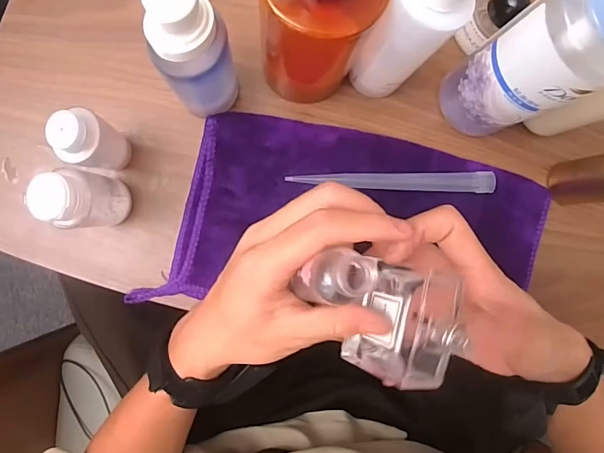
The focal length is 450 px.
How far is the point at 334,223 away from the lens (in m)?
0.225

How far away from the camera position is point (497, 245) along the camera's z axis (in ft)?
1.126

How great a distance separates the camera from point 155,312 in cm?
39.0

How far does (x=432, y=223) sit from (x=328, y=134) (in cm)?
12.0

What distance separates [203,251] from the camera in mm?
327

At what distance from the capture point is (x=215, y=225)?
1.074ft

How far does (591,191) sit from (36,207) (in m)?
0.432

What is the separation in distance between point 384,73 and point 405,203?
10.2cm

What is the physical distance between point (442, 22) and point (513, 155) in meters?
0.189

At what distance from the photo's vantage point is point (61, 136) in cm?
22.6

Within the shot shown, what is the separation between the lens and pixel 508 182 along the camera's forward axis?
0.343 metres

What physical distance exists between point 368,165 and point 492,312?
0.145 m

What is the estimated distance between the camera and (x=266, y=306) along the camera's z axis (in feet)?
0.828

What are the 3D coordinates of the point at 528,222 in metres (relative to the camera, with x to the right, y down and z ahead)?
(0.188, 0.002, 0.342)

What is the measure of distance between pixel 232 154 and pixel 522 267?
0.252m

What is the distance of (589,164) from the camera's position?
0.347 meters

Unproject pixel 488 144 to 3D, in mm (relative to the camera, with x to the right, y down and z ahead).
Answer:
(154, -65, 346)

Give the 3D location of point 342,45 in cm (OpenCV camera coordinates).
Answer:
(2.7, -11.9, 28.0)
